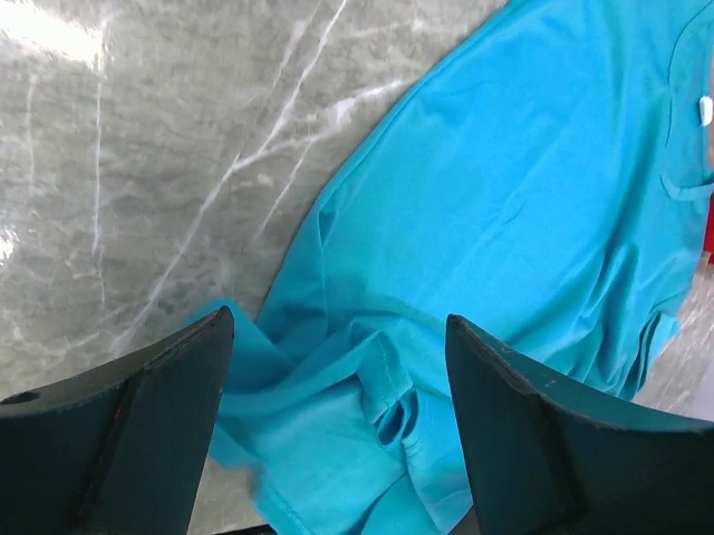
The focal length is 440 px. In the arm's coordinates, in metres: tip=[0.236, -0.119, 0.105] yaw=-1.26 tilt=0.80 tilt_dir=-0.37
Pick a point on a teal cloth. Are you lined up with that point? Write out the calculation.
Teal cloth: at (527, 195)
Going straight down, the gripper lands at: (244, 259)
Error right in the picture: about 0.215 m
Error up in the picture: about 0.022 m
Picture right, in the arm's axes = (cos(yaw), sin(yaw)) = (cos(-1.26), sin(-1.26)) = (0.306, -0.952)
Picture up, in the arm's axes = (-sin(yaw), cos(yaw)) = (0.952, 0.306)
Move = error right * picture right + error up * picture up = 0.215 * (0.306, -0.952) + 0.022 * (0.952, 0.306) = (0.087, -0.198) m
New position = tip + move = (0.236, -0.119) + (0.087, -0.198) = (0.323, -0.317) m
Length of the move = sqrt(0.087^2 + (-0.198)^2) = 0.216 m
Lined up (within 0.02 m)? 0.216 >= 0.02, so no
